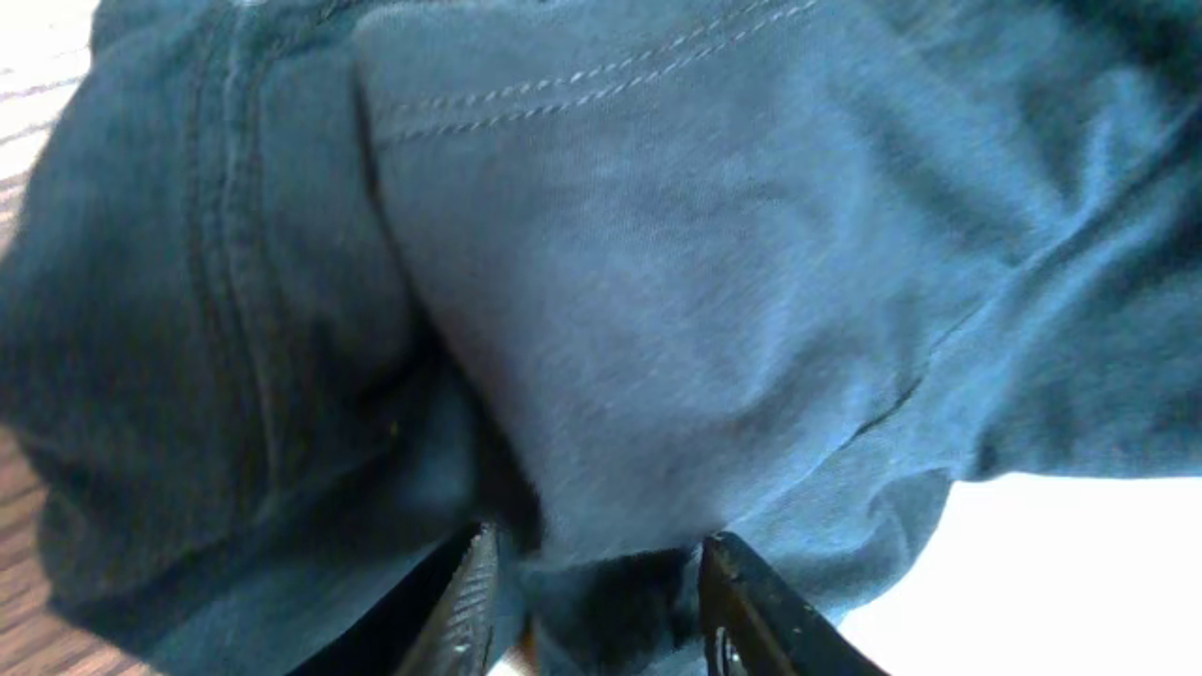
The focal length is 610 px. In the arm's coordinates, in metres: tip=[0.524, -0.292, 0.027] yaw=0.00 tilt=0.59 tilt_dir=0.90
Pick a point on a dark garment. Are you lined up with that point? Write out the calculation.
Dark garment: at (620, 275)
Going straight down, the gripper lands at: (589, 548)
Offset right in the picture ≈ 0.002 m
Offset up in the picture ≈ 0.044 m
Picture right, in the arm's axes = (cos(yaw), sin(yaw)) = (cos(0.00), sin(0.00)) = (1.000, 0.000)
Picture up, in the arm's axes = (-sin(yaw), cos(yaw)) = (0.000, 1.000)
Move = offset right × picture right + offset up × picture up = 0.002 × (1.000, 0.000) + 0.044 × (0.000, 1.000) = (0.002, 0.044) m
Goal = tip + move = (0.524, -0.292) + (0.002, 0.044) = (0.526, -0.248) m
Distance to move = √(0.002² + 0.044²) = 0.044 m
Lined up (within 0.02 m)? 0.044 ≥ 0.02, so no
